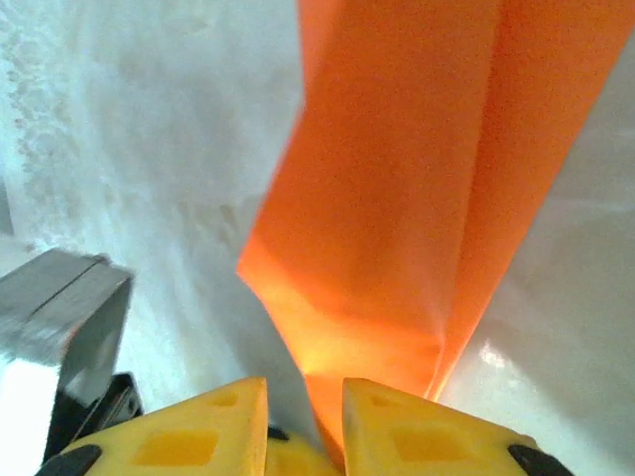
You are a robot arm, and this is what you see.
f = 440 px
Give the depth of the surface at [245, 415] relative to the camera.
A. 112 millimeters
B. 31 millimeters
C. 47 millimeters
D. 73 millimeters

D

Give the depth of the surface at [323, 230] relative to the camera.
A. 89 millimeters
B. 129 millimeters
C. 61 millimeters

B

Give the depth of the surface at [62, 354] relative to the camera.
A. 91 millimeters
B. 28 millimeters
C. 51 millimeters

A

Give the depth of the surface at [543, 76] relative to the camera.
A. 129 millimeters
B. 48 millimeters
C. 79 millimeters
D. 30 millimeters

C

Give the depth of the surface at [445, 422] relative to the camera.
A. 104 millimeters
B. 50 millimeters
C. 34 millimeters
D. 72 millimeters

D

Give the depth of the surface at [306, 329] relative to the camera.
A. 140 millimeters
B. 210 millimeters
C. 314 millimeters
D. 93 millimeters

A

